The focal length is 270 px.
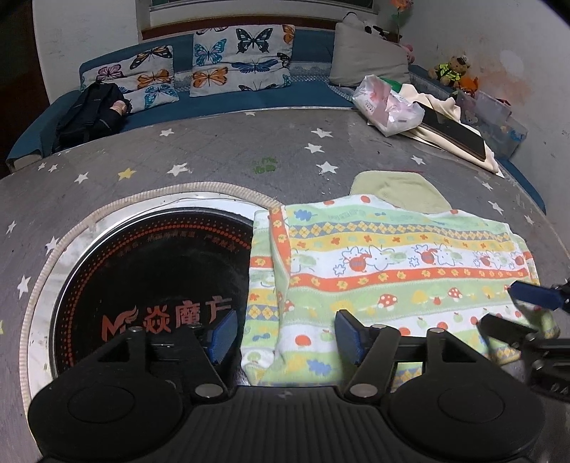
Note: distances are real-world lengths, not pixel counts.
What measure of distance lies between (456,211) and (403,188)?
0.066 m

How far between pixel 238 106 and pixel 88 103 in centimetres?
78.7

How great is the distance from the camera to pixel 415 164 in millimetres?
341

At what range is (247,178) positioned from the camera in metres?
0.287

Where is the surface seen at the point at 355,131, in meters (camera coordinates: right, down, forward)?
(0.110, -0.190, 0.382)

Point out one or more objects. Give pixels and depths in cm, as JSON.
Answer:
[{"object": "black backpack", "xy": [89, 118], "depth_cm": 83.9}, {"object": "round black cooker plate", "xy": [143, 285], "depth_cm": 20.2}, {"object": "plain pale green cloth", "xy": [403, 189], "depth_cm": 27.4}, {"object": "striped cloth", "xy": [392, 271], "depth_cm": 19.6}, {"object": "grey table", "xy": [178, 153], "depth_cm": 31.7}, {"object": "blue sofa", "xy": [214, 100], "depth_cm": 122.6}]

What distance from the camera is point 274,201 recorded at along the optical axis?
0.267 metres

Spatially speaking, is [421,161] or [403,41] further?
[403,41]

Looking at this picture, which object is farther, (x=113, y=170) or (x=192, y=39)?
(x=192, y=39)

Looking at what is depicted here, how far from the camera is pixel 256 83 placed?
1.336 metres

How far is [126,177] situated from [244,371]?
0.277 metres

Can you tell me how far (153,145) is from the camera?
12.96 inches

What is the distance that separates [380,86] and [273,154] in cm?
23.1

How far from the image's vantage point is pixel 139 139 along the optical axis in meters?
0.341

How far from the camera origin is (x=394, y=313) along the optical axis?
6.88 inches

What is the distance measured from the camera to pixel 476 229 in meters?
0.233

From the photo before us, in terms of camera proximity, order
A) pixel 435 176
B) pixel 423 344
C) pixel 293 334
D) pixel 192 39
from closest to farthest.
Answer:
1. pixel 423 344
2. pixel 293 334
3. pixel 435 176
4. pixel 192 39

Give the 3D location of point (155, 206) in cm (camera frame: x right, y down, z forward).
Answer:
(-14.0, -4.7, 25.8)
